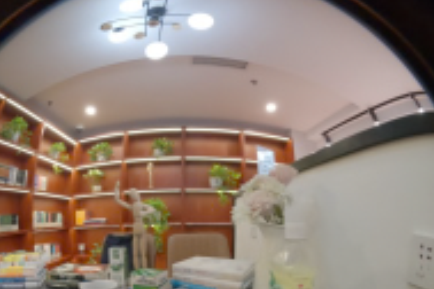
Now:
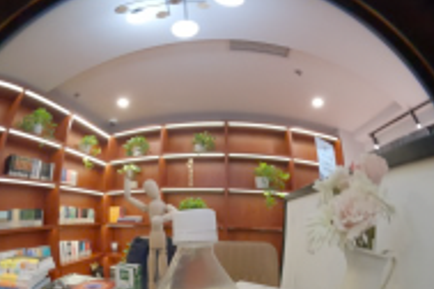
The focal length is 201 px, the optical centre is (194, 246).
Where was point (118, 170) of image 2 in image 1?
[83, 175]
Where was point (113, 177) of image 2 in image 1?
[79, 182]
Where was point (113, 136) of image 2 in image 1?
[79, 142]
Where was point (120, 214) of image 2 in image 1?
[86, 217]
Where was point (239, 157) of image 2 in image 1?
[195, 159]
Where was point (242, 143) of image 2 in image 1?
[198, 147]
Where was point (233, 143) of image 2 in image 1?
[189, 147]
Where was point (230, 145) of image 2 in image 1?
[187, 149]
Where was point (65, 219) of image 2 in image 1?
[37, 223]
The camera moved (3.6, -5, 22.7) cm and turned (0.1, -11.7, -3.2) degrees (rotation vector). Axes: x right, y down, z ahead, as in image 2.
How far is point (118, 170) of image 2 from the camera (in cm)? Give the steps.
In image 1: (83, 175)
Lens distortion: too large to triangulate
Estimated depth ≈ 256.1 cm
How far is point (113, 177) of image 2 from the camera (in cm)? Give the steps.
In image 1: (79, 182)
Lens distortion: too large to triangulate
Estimated depth ≈ 259.7 cm
